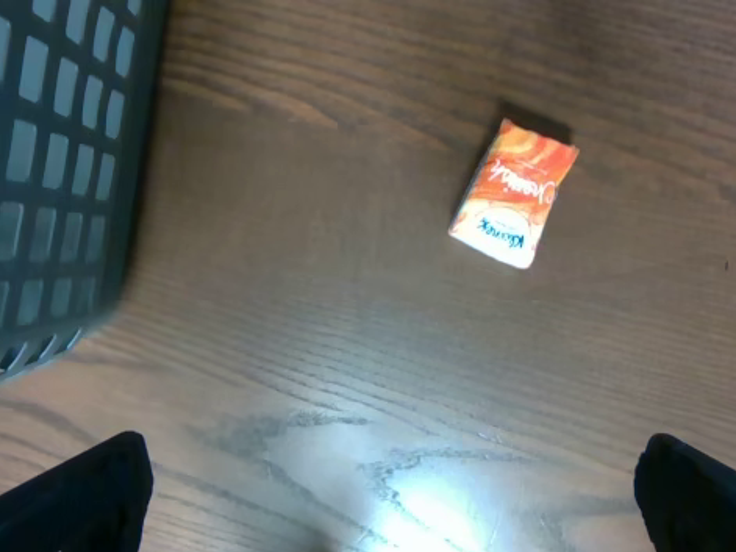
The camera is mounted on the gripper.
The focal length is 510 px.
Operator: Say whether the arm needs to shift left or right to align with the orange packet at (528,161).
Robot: right
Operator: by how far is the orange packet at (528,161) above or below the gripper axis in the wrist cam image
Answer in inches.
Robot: up by 0.3 inches
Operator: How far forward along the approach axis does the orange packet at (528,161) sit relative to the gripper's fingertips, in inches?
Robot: 8.4 inches
